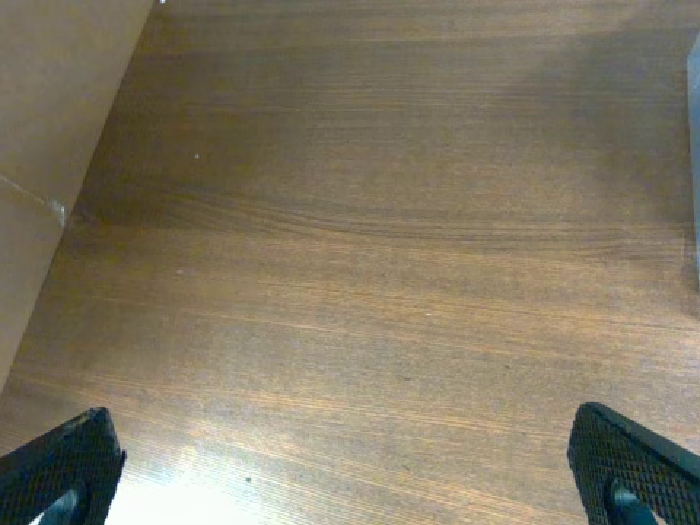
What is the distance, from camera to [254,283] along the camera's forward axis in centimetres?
52.3

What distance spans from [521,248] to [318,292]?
20.9 cm

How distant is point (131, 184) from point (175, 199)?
0.245 feet

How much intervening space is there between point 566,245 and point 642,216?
0.07m

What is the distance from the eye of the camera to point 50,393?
1.760ft

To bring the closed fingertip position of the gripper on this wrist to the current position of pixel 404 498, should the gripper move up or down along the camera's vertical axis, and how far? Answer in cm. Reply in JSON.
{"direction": "down", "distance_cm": 17.3}

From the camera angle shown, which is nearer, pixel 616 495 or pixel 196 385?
pixel 616 495

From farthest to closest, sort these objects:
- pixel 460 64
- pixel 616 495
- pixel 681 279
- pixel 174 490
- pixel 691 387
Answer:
pixel 460 64 → pixel 174 490 → pixel 681 279 → pixel 691 387 → pixel 616 495

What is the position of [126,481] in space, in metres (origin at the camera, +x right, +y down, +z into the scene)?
(-0.228, 0.224, 0.479)

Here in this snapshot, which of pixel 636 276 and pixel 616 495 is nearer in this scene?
pixel 616 495

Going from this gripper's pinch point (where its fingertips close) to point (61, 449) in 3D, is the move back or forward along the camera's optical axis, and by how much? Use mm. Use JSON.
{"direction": "back", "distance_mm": 18}

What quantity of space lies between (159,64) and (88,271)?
31.9 centimetres

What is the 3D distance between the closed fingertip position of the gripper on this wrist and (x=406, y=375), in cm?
36.6

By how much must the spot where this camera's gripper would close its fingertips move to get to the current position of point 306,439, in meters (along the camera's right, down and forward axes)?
(-0.040, 0.135, 0.356)

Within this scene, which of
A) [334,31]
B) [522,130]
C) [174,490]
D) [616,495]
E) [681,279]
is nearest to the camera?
[616,495]

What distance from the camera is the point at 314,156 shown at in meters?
0.56

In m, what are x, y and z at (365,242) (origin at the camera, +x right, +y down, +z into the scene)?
(0.016, -0.021, 0.508)

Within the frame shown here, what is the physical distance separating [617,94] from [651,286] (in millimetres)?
213

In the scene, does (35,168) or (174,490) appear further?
(35,168)

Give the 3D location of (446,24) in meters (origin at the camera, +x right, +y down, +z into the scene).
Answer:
(0.120, -0.296, 0.584)

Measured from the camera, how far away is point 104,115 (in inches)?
26.25

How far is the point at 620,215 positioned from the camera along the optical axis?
17.86 inches

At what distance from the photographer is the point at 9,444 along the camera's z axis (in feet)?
1.73

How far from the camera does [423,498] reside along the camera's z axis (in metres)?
0.41

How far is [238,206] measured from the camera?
22.20 inches

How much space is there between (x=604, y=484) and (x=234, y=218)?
51.7 cm

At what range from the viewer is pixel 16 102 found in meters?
0.54
